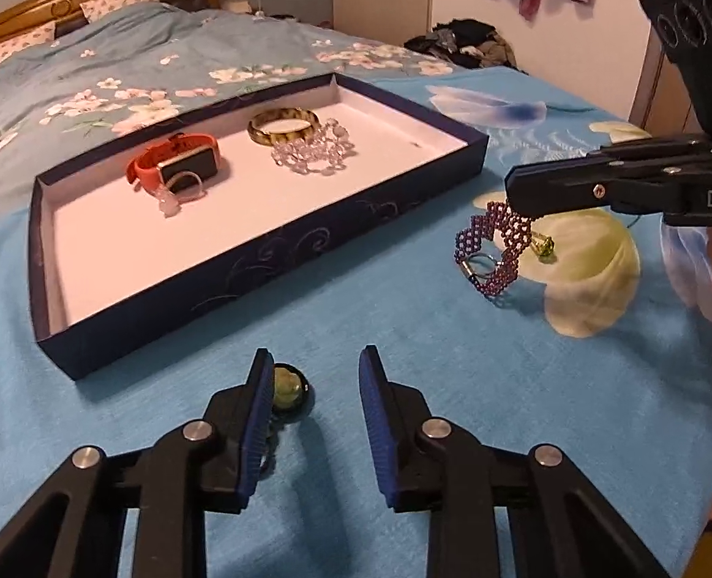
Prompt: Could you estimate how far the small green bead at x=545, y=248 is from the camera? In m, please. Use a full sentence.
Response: Looking through the camera, the small green bead at x=545, y=248 is about 0.205 meters away.

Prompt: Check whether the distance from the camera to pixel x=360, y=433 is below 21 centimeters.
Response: yes

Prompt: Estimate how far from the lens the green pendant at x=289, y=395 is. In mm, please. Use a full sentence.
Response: The range from the camera to the green pendant at x=289, y=395 is 139 millimeters.

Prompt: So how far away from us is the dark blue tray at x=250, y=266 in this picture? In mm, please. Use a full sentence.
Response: The dark blue tray at x=250, y=266 is at a depth of 171 millimeters.

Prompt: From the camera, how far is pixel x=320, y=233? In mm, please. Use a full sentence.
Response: The distance between the lens and pixel x=320, y=233 is 189 millimeters.

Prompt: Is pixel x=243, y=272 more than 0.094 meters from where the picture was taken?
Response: yes

